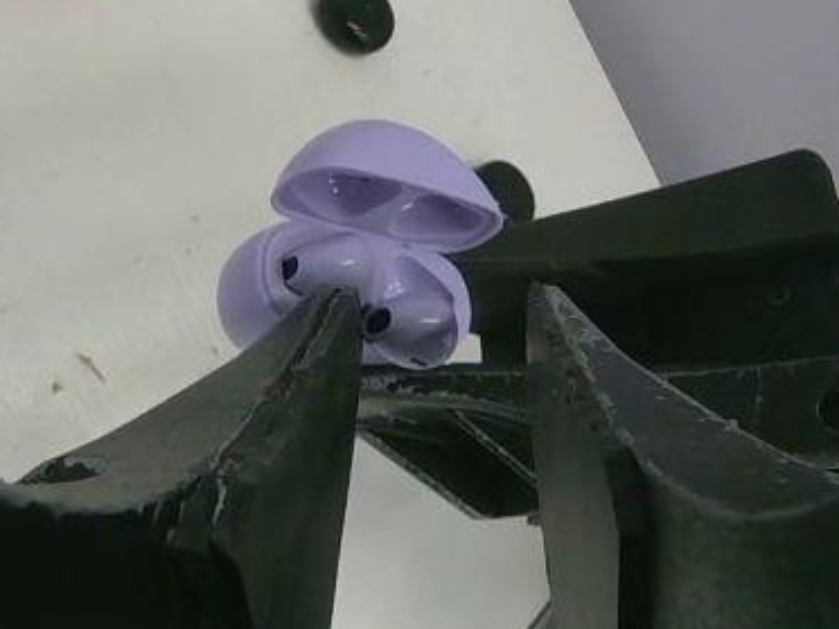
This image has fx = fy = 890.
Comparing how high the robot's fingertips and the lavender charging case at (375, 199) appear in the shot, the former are lower.
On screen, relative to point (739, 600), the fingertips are higher.
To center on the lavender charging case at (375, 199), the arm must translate left.
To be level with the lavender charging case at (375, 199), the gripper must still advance 21 mm.
